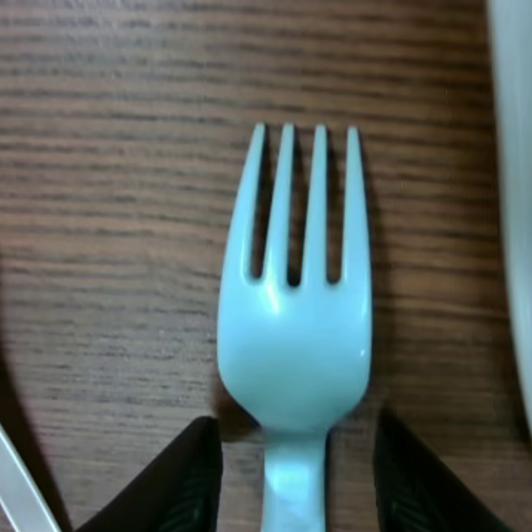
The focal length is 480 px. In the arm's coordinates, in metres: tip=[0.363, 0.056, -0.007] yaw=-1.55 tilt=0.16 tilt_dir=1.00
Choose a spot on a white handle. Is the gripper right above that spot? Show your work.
White handle: pixel (293, 500)
Going straight down, the gripper lands at: (297, 439)
Error right in the picture ≈ 0.000 m
Error up in the picture ≈ -0.009 m
Picture right, in the arm's axes = (cos(yaw), sin(yaw)) = (cos(-1.55), sin(-1.55)) = (0.021, -1.000)
Picture up, in the arm's axes = (-sin(yaw), cos(yaw)) = (1.000, 0.021)
Move = error right × picture right + error up × picture up = 0.000 × (0.021, -1.000) + (-0.009) × (1.000, 0.021) = (-0.009, 0.000) m
Goal = tip + move = (0.363, 0.056) + (-0.009, 0.000) = (0.354, 0.056) m
Length of the move = √((-0.009)² + 0.000²) = 0.009 m
Lined up (within 0.02 m)? 0.009 < 0.02, so yes
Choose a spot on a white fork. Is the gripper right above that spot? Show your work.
White fork: pixel (293, 344)
Going straight down, the gripper lands at: (297, 439)
Error right in the picture ≈ -0.001 m
Error up in the picture ≈ 0.024 m
Picture right, in the arm's axes = (cos(yaw), sin(yaw)) = (cos(-1.55), sin(-1.55)) = (0.021, -1.000)
Picture up, in the arm's axes = (-sin(yaw), cos(yaw)) = (1.000, 0.021)
Move = error right × picture right + error up × picture up = -0.001 × (0.021, -1.000) + 0.024 × (1.000, 0.021) = (0.024, 0.002) m
Goal = tip + move = (0.363, 0.056) + (0.024, 0.002) = (0.387, 0.058) m
Length of the move = √(0.024² + 0.002²) = 0.024 m
Lined up (within 0.02 m)? 0.024 ≥ 0.02, so no
